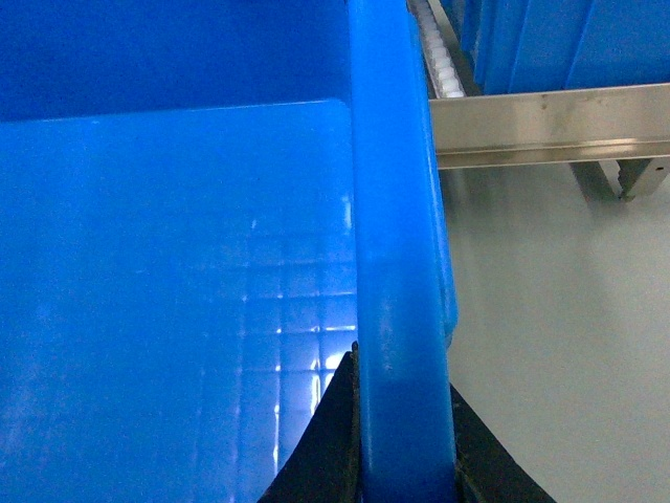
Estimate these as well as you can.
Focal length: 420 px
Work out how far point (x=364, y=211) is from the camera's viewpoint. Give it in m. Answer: Depth: 0.083m.
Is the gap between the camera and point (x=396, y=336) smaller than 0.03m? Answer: nope
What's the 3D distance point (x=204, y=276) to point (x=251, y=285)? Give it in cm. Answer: My estimate is 2.9cm.
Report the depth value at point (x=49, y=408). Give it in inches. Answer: Looks like 9.2in.
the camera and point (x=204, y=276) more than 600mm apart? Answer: nope
